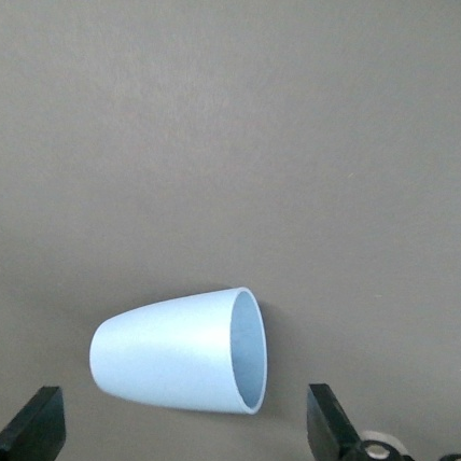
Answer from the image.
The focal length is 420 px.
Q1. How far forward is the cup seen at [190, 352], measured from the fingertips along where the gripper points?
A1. About 78 millimeters, forward only.

